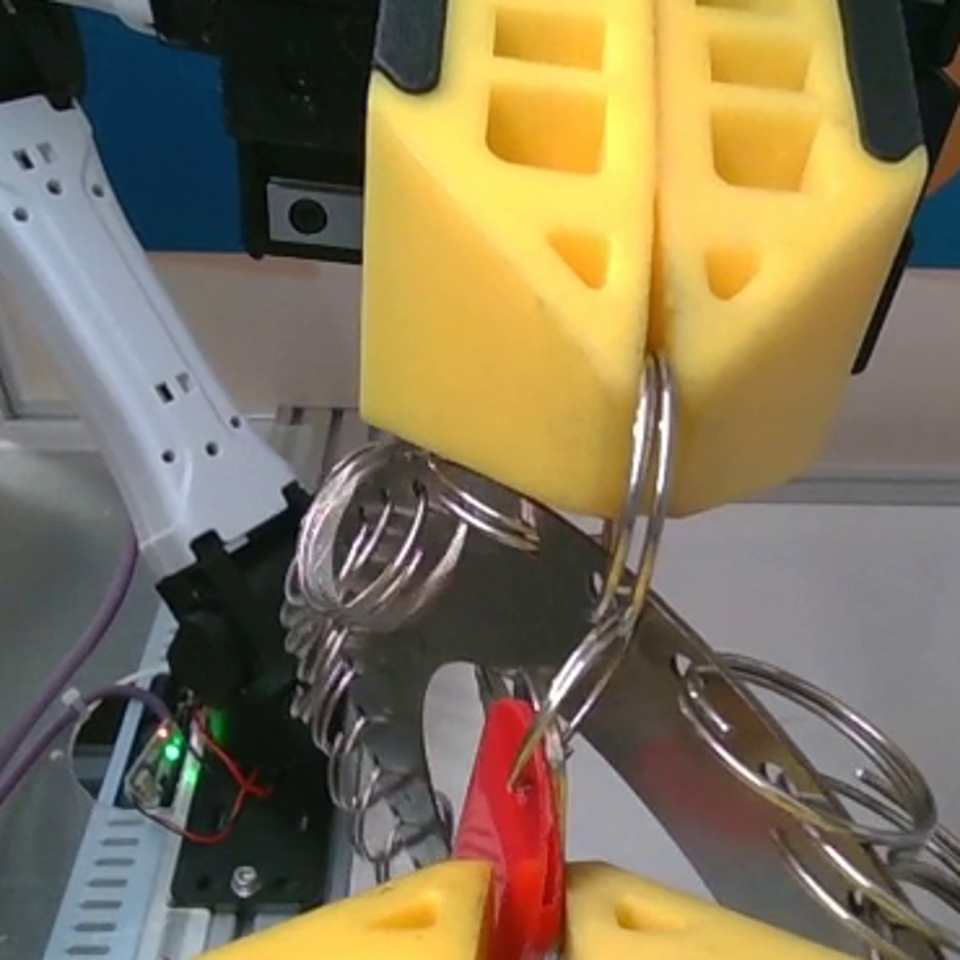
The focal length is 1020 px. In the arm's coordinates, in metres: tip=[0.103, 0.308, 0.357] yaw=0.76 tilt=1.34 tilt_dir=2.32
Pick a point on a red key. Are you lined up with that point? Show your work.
Red key: pixel (515, 831)
Spot straight below the gripper: (528, 909)
Error right in the image ≈ -0.002 m
Error up in the image ≈ 0.004 m
Image right, in the arm's axes = (cos(yaw), sin(yaw)) = (cos(0.76), sin(0.76)) = (0.725, 0.689)
Image up, in the arm's axes = (-sin(yaw), cos(yaw)) = (-0.689, 0.725)
Move = error right × image right + error up × image up = -0.002 × (0.725, 0.689) + 0.004 × (-0.689, 0.725) = (-0.004, 0.002) m
Target = tip + move = (0.103, 0.308) + (-0.004, 0.002) = (0.099, 0.310) m
Distance to move = √((-0.004)² + 0.002²) = 0.004 m
Lined up (within 0.02 m)? 0.004 < 0.02, so yes
